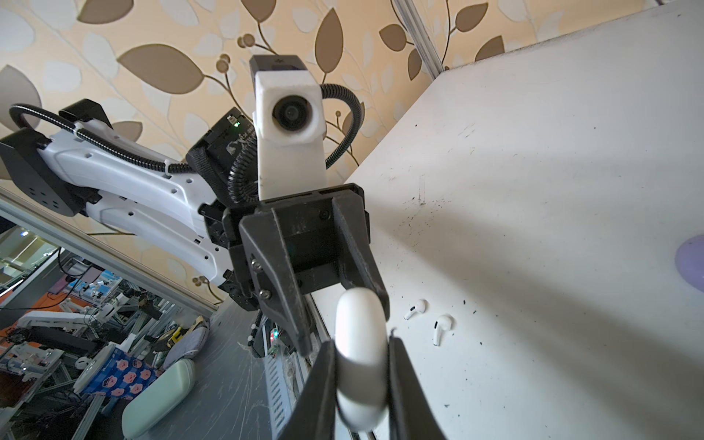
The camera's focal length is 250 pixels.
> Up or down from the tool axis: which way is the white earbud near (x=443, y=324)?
down
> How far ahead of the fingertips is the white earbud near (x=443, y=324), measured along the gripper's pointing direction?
138 millimeters
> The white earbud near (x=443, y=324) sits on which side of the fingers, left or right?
right
